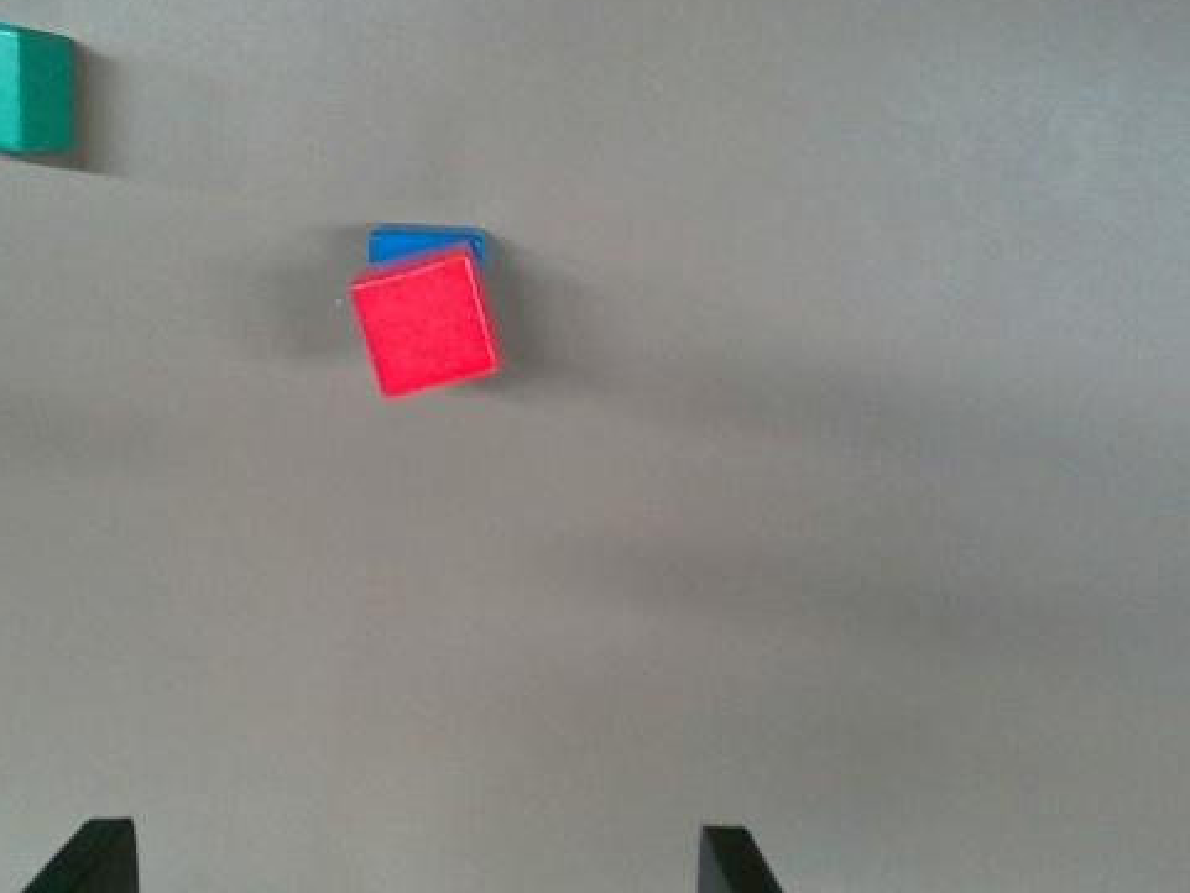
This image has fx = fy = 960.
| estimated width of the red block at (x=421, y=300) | 2.0 inches |
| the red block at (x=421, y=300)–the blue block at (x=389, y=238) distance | 2.0 inches |
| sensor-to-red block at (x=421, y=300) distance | 15.2 inches |
